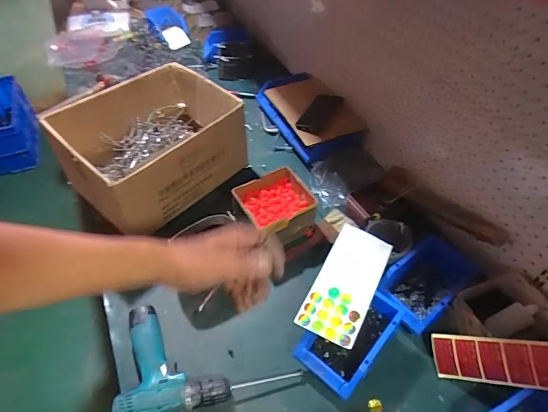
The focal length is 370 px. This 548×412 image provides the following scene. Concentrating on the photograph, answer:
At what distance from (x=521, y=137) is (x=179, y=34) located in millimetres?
1226

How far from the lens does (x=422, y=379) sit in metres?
0.66

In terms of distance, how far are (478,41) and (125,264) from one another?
0.67 m

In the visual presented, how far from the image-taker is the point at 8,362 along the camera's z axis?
1.29m

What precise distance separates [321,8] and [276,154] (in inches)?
24.35

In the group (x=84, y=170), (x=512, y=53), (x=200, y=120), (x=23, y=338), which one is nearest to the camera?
(x=512, y=53)

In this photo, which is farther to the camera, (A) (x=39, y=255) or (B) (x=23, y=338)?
(B) (x=23, y=338)

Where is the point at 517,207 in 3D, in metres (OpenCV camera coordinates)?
(0.437, 0.003, 0.668)

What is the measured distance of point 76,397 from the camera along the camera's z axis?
4.105 feet

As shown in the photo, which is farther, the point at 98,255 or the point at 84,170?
the point at 84,170

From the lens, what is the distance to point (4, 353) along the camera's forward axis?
130.5cm

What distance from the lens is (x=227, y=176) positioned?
0.98 meters

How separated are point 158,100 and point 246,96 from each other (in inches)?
12.86

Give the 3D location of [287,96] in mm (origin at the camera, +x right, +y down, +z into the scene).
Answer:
(39, -319, 1087)

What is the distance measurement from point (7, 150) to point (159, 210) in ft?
5.22

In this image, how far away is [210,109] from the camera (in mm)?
1011

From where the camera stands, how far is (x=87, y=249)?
400 mm

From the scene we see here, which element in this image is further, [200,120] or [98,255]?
[200,120]

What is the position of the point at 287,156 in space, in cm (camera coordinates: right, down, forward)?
(3.8, -13.7, 104.3)

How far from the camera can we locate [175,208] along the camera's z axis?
87.6cm

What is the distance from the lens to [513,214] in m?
0.68

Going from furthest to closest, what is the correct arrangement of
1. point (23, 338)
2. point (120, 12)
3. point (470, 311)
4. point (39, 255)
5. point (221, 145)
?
point (120, 12), point (23, 338), point (221, 145), point (470, 311), point (39, 255)

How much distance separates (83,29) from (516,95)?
146.2cm
